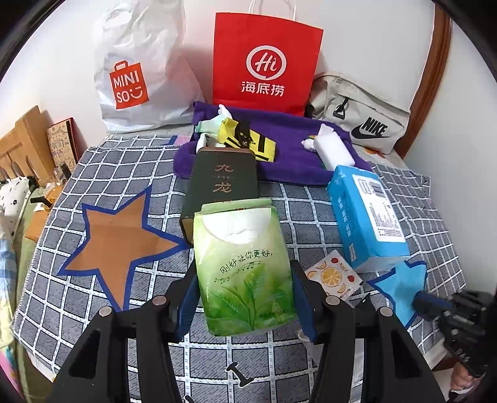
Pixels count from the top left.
Q1. Using a depth slice that isolates whichever of the green tissue pack and the orange star is nearer, would the slice contain the orange star?
A1. no

Q2. If a wiper moved rightward across the whole photo, which would it pass later, the orange star or the green tissue pack?
A2. the green tissue pack

Q3. Would nudging the camera leftward bring the orange star closer to the middle of the view?
A3. yes

Q4. Would an on-camera flash light the green tissue pack more strongly than the orange star?
A4. yes

